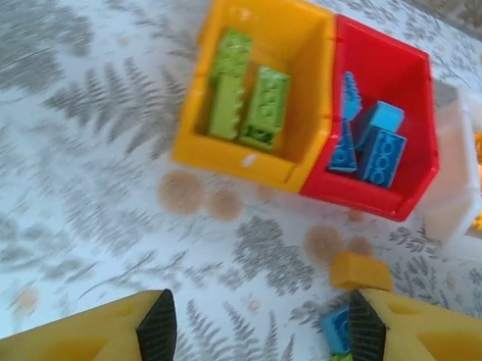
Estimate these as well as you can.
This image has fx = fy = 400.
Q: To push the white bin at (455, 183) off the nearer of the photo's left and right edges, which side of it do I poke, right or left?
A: left
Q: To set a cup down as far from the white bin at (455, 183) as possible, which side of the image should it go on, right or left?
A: left
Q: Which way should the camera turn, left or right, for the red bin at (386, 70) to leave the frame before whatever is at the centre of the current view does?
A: left
